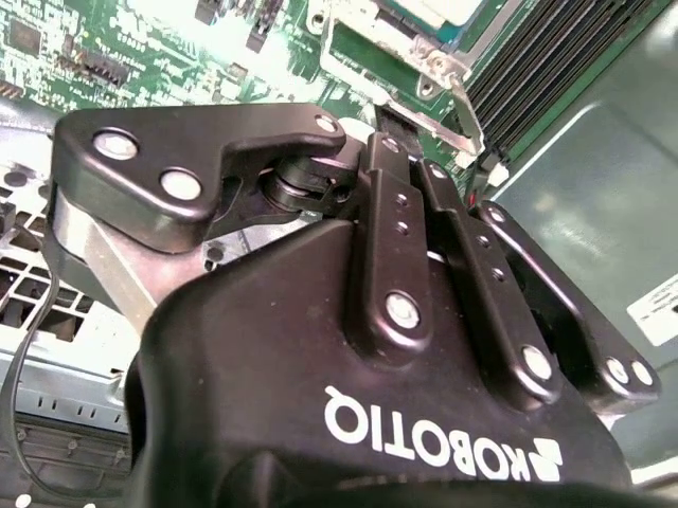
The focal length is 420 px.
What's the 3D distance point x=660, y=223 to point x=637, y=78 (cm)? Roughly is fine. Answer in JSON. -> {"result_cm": 7}
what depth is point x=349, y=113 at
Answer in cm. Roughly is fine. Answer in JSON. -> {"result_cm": 20}
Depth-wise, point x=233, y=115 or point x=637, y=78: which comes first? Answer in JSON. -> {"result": "point x=233, y=115"}
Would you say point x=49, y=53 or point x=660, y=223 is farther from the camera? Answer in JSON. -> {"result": "point x=49, y=53"}
